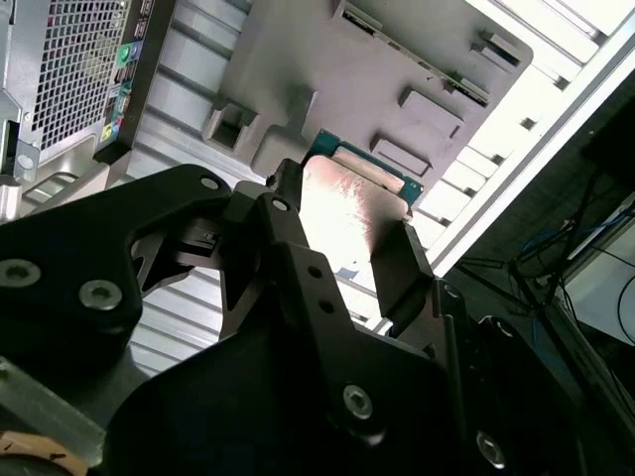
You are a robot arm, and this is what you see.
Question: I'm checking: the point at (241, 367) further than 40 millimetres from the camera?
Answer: Yes.

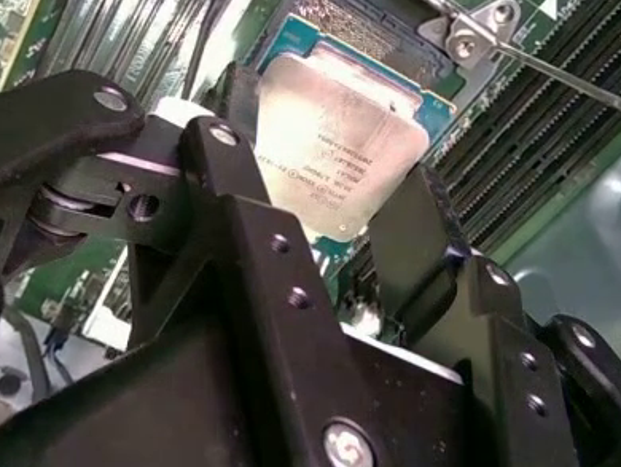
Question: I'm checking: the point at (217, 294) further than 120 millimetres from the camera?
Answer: No.

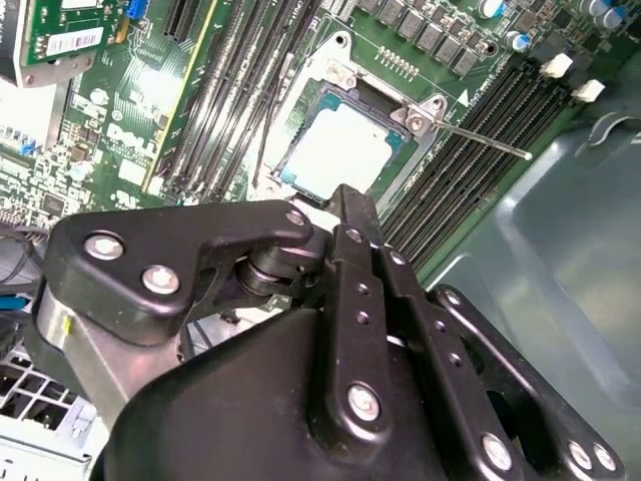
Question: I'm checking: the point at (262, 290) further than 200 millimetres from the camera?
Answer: No.

